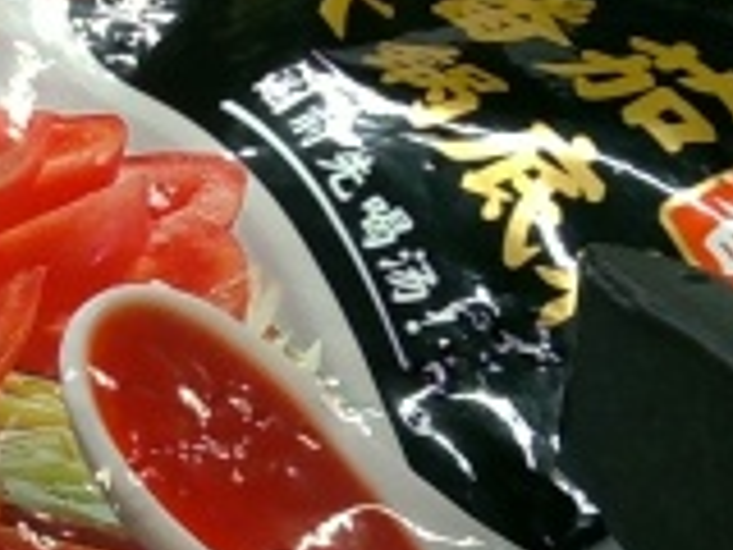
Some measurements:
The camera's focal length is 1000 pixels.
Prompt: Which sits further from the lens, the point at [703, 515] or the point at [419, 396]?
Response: The point at [419, 396]

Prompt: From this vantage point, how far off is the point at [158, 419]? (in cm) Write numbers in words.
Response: Eleven centimetres

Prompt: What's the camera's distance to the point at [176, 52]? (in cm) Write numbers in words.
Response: Thirteen centimetres

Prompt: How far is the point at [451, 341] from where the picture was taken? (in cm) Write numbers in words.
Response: Twelve centimetres

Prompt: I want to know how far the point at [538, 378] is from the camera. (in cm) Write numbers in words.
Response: Twelve centimetres

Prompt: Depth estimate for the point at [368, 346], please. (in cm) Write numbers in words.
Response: Twelve centimetres

